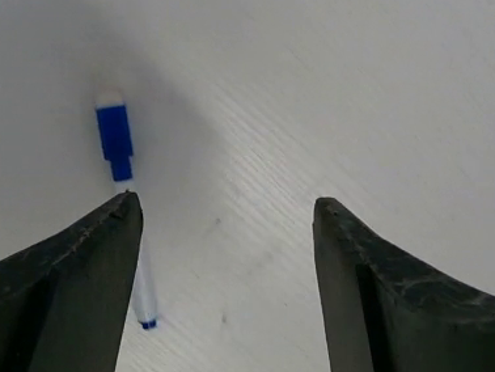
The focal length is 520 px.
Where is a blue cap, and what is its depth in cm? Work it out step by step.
Position in the image: (114, 129)
Edge pixels: (110, 107), (123, 180)
Size in pixels = sqrt((123 - 110)**2 + (180 - 107)**2) = 74 px
True size ~ 3.3 cm
Distance from the camera = focal length * true size / size in pixels = 520 * 3.3 / 74 = 23.2 cm
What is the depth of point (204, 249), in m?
0.24
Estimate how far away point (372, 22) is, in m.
0.25
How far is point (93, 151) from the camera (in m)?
0.23
